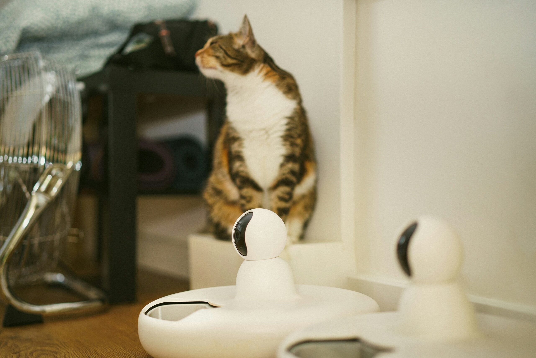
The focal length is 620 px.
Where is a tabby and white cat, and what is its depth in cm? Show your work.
Position in the image: (258, 138)
Endpoints: (244, 17), (287, 243)
Apparent span = sqrt((287 - 244)^2 + (243 - 17)^2) = 230 px
Physical span: about 40.3 cm
Distance = focal length * physical span / apparent span = 620 * 40.3 / 230 = 108.6 cm
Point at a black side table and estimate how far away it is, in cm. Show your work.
Position in the image: (127, 160)
Endpoints: (111, 301), (154, 70)
Apparent span = sqrt((154 - 111)^2 + (301 - 70)^2) = 235 px
Physical span: about 47.7 cm
Distance = focal length * physical span / apparent span = 620 * 47.7 / 235 = 125.8 cm
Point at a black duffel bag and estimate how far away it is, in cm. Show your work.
Position in the image: (164, 44)
Endpoints: (106, 62), (216, 33)
Apparent span = sqrt((216 - 106)^2 + (62 - 33)^2) = 114 px
Physical span: about 24.9 cm
Distance = focal length * physical span / apparent span = 620 * 24.9 / 114 = 135.4 cm
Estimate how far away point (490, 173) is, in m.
0.90
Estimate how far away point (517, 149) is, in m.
0.87
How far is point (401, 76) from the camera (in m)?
1.01
